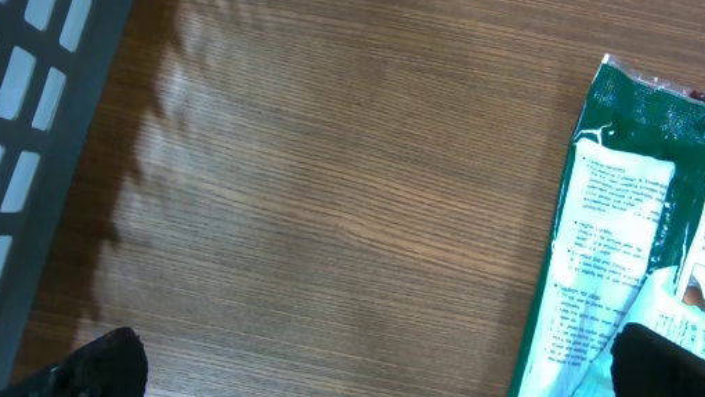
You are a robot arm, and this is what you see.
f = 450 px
the point at <344, 20> distance to camera: 25 cm
the point at <173, 179> range from camera: 24 cm
the point at <478, 383> camera depth: 23 cm
